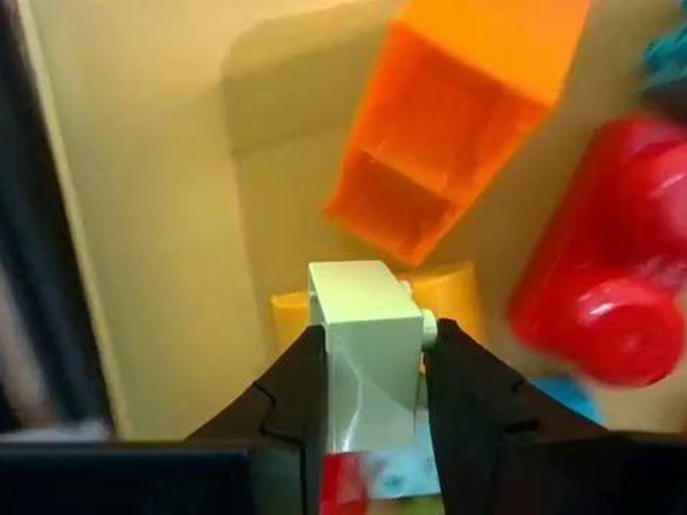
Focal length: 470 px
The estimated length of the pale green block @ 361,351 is 4 centimetres.
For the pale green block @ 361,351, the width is 2 centimetres.
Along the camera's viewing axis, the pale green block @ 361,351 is 9 centimetres out.
